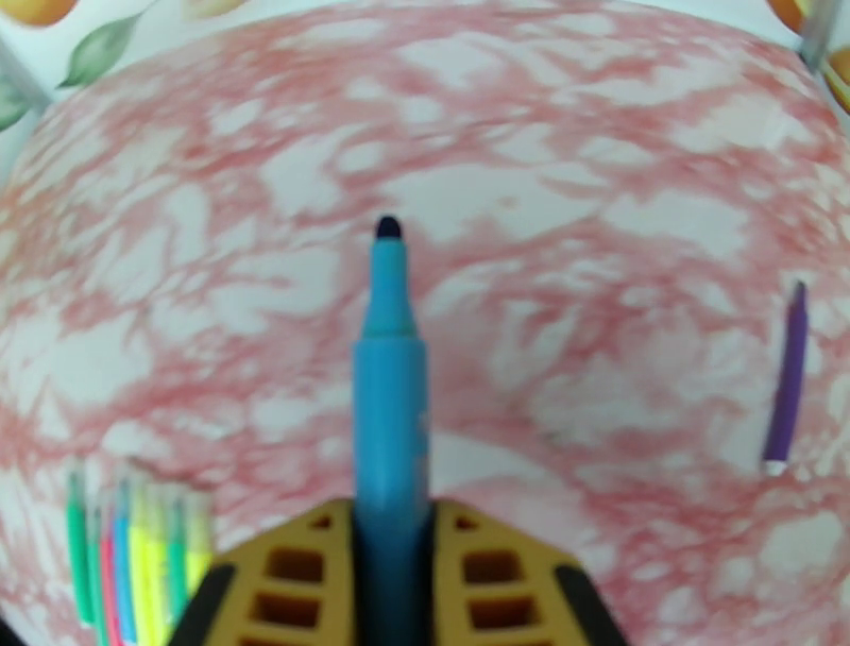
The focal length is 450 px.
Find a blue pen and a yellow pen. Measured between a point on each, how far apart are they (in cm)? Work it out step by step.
Blue pen: pixel (391, 357), depth ≈ 8.0 cm
Yellow pen: pixel (199, 514), depth ≈ 21.2 cm
Offset in the image plane ≈ 15.7 cm
Depth offset = 21.2 - 8.0 = 13.2 cm
Straight-line distance = √(offset in the image plane² + depth offset²) = √(15.7² + 13.2²) = 20.5 cm
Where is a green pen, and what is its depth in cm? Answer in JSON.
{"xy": [74, 510], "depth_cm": 22.0}
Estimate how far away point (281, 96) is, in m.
0.329
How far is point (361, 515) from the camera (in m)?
0.078
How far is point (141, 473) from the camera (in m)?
0.227
